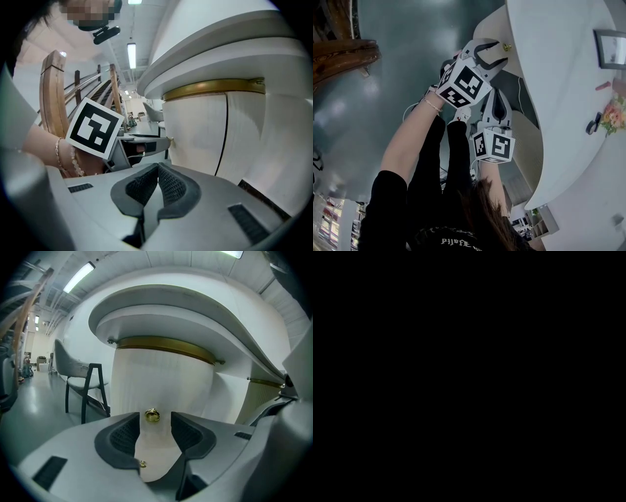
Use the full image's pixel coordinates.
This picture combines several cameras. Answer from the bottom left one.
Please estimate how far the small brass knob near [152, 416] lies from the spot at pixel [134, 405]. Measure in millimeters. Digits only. 41
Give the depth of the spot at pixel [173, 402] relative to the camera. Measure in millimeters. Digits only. 136
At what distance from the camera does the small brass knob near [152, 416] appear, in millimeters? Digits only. 130
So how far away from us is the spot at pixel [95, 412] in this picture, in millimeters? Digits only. 828
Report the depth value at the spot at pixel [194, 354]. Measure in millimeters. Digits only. 137
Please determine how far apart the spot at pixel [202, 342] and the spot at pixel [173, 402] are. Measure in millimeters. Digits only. 129
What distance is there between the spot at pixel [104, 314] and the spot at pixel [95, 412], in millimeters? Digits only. 1221
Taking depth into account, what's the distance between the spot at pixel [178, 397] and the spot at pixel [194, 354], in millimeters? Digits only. 91
